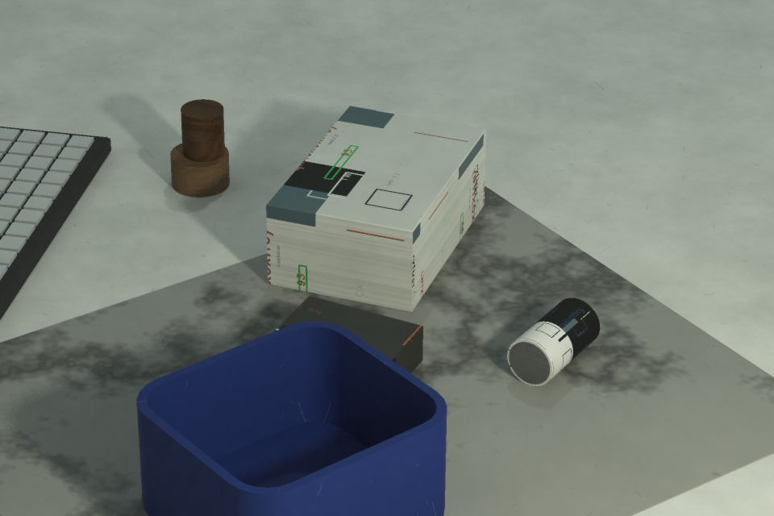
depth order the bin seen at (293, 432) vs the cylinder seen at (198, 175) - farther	The cylinder
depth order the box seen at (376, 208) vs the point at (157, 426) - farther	The box seen at (376, 208)
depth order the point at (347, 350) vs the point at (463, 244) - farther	The point at (463, 244)
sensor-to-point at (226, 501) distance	128cm
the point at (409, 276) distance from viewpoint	154cm
